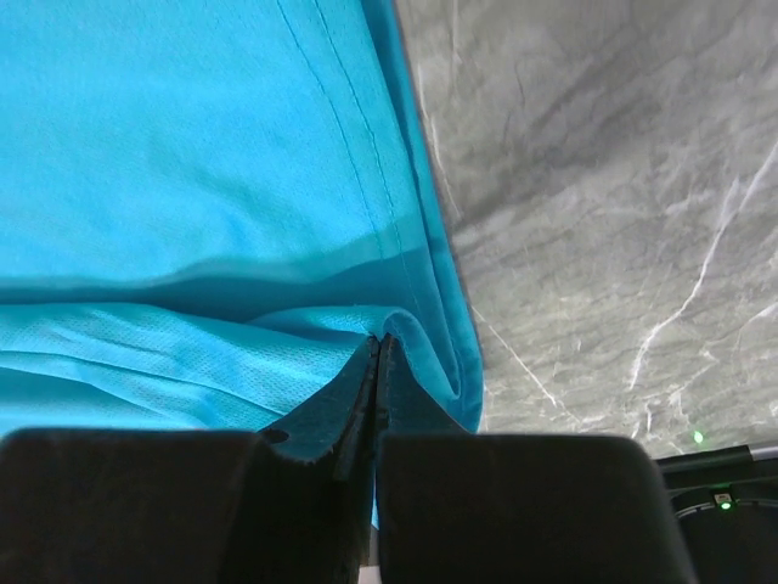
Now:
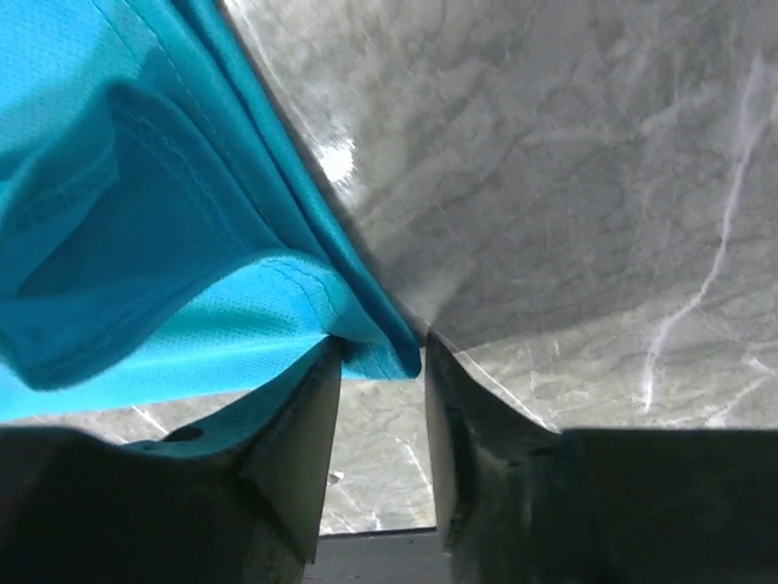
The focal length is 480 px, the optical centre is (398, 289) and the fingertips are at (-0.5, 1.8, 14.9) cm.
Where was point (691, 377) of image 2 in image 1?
[664, 365]
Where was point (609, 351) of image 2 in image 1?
[614, 347]
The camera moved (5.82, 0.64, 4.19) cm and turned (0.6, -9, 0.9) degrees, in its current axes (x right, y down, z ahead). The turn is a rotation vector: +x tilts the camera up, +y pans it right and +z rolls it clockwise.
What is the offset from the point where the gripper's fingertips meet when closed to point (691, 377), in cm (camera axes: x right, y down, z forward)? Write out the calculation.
Same point in image 1: (664, 365)
Lens distortion: small
Corrected for the turn = (664, 365) rotated by (-0.6, 9, -0.9) degrees = (775, 374)
Parallax in x = 775 - 691 = 84 px
Pixels from centre = 775 - 398 = 377 px
Depth = (focal length * move right - pixels from centre * move ahead) / parallax = (480 * 5.82 - 377 * 4.19) / 84 = (2793.6 - 1579.63) / 84 = 1213.97 / 84 = 14.5 cm
Right of the camera = (x - centre x) * depth / focal length = (691 - 398) * 14.5 / 480 = 8.9 cm
Down from the camera = (y - centre y) * depth / focal length = (377 - 289) * 14.5 / 480 = 2.7 cm
Offset = (right, down, depth) - fingertips = (8.9, 2.7, 14.5) - (-0.5, 1.8, 14.9) = (9.4, 0.9, -0.4) cm
If I closed now, would that point be between the fingertips? no
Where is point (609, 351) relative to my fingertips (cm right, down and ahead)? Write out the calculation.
Same point in image 1: (614, 347)
Lens distortion: small
Corrected for the turn = (614, 347) rotated by (-0.6, 9, -0.9) degrees = (714, 353)
Parallax in x = 714 - 609 = 105 px
Pixels from centre = 714 - 398 = 316 px
Depth = (focal length * move right - pixels from centre * move ahead) / parallax = (480 * 5.82 - 316 * 4.19) / 105 = (2793.6 - 1324.04) / 105 = 1469.56 / 105 = 14.0 cm
Right of the camera = (x - centre x) * depth / focal length = (609 - 398) * 14.0 / 480 = 6.2 cm
Down from the camera = (y - centre y) * depth / focal length = (351 - 289) * 14.0 / 480 = 1.8 cm
Offset = (right, down, depth) - fingertips = (6.2, 1.8, 14.0) - (-0.5, 1.8, 14.9) = (6.7, 0.0, -0.9) cm
If I closed now, would that point be between the fingertips? no
